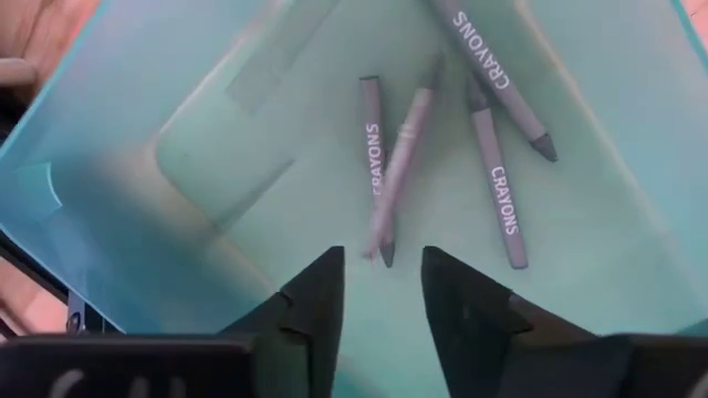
> If we only count the gripper's forward direction, how far is the crayon @ (397, 176) from the fingertips? Report lengths in cm.
6.3 cm
> alignment move for the crayon @ (397, 176)? Report lengths in cm.
right: 0.9 cm, up: 1.0 cm
